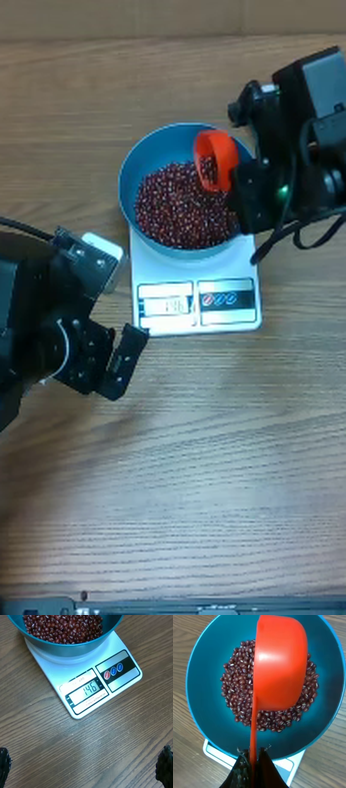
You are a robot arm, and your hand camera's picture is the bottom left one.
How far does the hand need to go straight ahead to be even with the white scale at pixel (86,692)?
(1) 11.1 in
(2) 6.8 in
(2)
